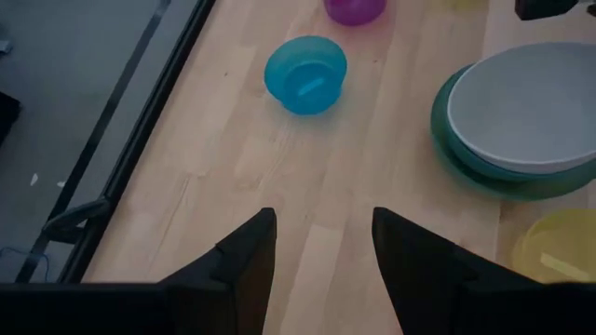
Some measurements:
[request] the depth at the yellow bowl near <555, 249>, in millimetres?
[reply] 334 mm.
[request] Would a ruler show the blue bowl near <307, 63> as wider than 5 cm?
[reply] Yep.
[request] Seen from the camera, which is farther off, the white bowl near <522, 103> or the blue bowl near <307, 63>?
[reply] The blue bowl.
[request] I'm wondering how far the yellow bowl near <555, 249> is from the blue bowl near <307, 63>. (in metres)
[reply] 0.404 m.
